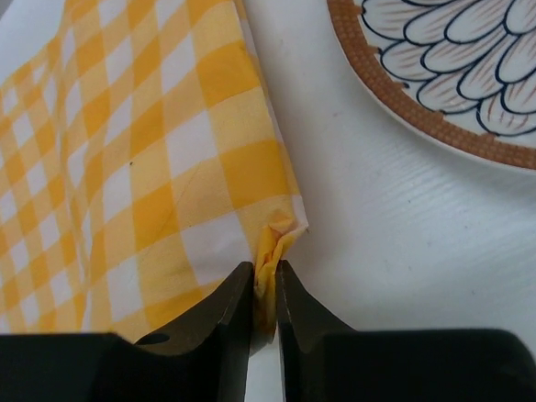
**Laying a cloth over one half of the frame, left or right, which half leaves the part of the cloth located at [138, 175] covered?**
left

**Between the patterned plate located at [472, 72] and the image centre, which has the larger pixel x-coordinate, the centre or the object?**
the object

